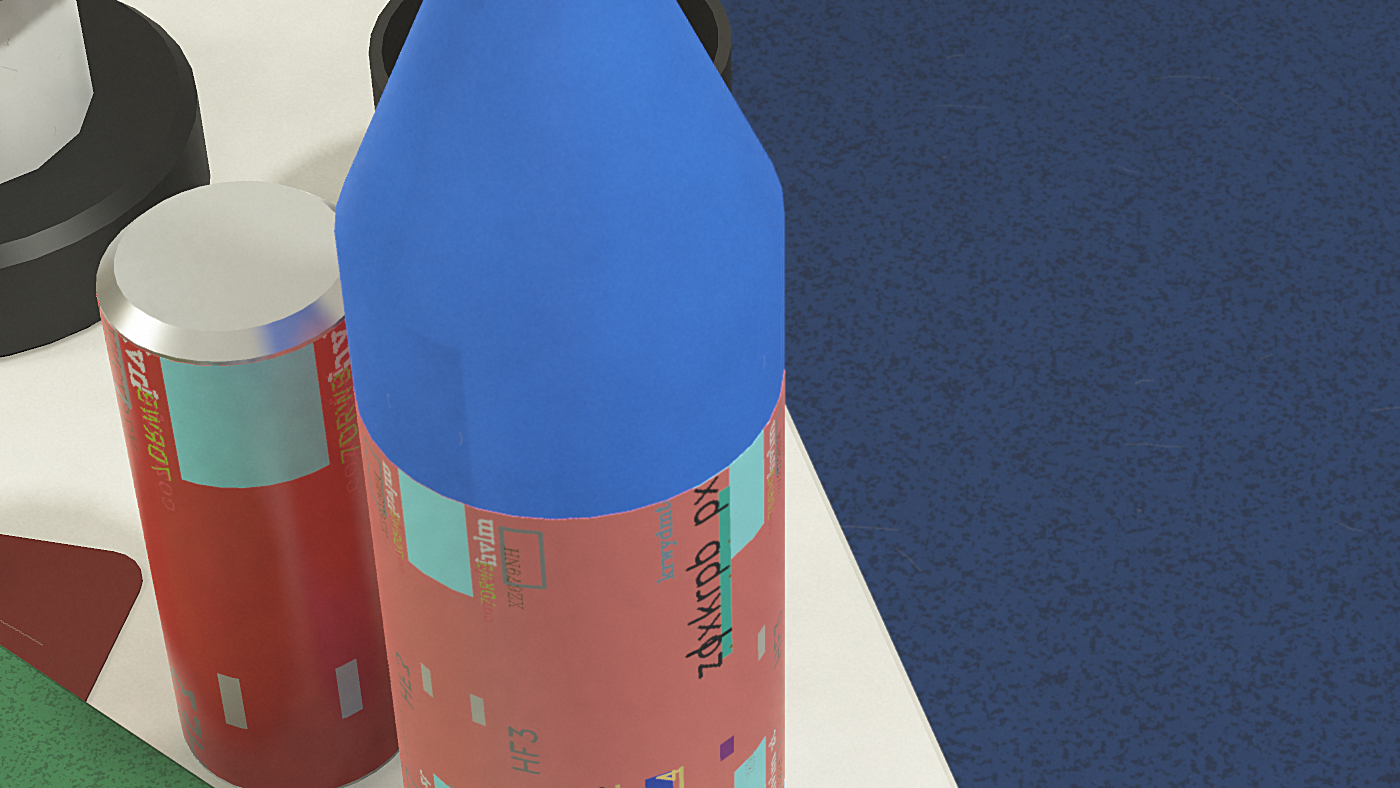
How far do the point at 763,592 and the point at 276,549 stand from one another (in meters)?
0.109

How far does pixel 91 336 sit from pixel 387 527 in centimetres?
25.9

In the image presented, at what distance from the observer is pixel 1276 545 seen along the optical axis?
1958 millimetres

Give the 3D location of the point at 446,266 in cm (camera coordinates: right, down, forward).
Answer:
(-4.1, -2.0, 50.1)

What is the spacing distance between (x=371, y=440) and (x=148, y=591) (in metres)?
0.199

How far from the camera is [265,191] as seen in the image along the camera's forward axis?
2.025 feet

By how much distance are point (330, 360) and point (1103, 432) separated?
1.476 m

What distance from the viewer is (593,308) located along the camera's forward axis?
0.499 metres

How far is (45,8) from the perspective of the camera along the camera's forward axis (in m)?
0.764

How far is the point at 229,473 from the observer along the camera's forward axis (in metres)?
0.606

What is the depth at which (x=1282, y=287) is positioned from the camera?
2138 millimetres

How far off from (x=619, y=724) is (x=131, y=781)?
0.397ft

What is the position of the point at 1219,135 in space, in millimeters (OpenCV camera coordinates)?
(375, -187, 2263)

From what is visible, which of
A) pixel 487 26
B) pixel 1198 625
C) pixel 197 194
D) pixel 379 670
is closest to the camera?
pixel 487 26

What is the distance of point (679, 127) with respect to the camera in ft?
1.637

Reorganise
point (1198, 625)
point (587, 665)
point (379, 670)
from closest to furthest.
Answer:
point (587, 665) → point (379, 670) → point (1198, 625)

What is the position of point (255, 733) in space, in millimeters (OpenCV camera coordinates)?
(-93, 71, 658)

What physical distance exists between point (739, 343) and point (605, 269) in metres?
0.033

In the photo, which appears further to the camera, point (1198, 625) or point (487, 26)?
point (1198, 625)

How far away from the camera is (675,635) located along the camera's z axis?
552 millimetres

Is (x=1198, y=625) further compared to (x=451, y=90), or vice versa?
(x=1198, y=625)

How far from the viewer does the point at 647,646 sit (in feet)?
1.806
